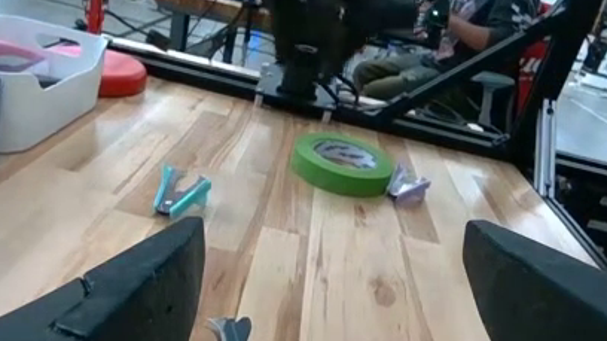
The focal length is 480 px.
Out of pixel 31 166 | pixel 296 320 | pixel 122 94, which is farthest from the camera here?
pixel 122 94

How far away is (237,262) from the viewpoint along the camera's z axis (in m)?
0.383

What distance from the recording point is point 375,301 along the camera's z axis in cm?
38.1

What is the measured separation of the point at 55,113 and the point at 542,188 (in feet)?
2.077

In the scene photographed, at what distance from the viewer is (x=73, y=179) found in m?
0.435

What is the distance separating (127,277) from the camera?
0.077 meters

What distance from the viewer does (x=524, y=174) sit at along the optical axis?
0.753 meters

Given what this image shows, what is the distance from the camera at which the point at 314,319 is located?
0.345 metres

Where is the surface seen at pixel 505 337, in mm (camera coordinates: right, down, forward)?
(38, 31, 91)

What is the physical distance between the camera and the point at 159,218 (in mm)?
413

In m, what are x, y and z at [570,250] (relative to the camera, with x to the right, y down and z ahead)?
(0.304, 0.091, 0.549)

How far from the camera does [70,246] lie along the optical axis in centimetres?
35.3

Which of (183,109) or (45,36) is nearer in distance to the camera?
(45,36)

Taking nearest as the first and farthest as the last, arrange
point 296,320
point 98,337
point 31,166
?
point 98,337 → point 296,320 → point 31,166

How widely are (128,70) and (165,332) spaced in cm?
64.1

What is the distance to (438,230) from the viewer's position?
516 mm

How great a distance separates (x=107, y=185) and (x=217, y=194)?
10.2cm

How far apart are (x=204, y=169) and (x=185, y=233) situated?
1.389 ft

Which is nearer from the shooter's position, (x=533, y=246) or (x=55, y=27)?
(x=533, y=246)

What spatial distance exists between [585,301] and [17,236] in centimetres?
37.6

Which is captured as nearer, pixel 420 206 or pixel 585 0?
pixel 420 206

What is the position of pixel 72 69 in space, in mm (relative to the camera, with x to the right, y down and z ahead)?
(-286, -125, 589)

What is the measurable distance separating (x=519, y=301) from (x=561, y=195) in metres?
0.802
